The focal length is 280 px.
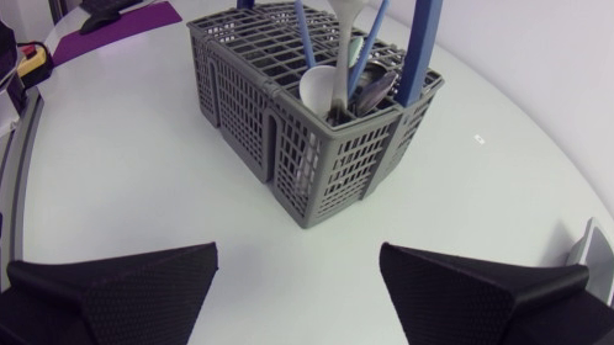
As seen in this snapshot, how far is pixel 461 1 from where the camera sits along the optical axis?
51.4 cm

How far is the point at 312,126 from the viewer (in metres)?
0.167

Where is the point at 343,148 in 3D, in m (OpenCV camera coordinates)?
(0.023, -0.015, 0.175)

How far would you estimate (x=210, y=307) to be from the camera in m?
0.189

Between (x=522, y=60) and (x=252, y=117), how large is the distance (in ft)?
1.995

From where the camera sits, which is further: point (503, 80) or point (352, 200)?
point (503, 80)

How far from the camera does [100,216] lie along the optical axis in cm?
22.0

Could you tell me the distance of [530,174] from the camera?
34.7 centimetres

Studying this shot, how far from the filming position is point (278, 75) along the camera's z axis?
18.6 centimetres

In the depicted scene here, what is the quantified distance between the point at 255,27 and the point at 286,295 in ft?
0.780

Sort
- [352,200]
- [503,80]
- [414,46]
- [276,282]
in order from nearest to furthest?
[414,46] < [276,282] < [352,200] < [503,80]

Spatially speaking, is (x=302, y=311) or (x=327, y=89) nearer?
(x=327, y=89)

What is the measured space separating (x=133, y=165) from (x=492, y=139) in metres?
0.507

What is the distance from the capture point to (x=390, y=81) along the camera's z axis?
157 millimetres

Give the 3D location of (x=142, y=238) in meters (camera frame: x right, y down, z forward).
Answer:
(-0.147, 0.059, 0.215)

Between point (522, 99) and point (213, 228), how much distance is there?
0.669 m

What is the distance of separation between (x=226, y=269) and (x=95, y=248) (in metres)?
0.131

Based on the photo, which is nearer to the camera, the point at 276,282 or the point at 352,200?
the point at 276,282

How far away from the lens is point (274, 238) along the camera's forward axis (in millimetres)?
236

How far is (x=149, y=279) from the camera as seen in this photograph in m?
0.057

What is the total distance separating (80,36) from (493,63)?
3.442 ft

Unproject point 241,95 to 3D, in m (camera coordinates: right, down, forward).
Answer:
(-0.055, -0.065, 0.226)

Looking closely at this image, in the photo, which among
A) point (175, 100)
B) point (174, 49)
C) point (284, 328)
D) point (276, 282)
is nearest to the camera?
point (284, 328)
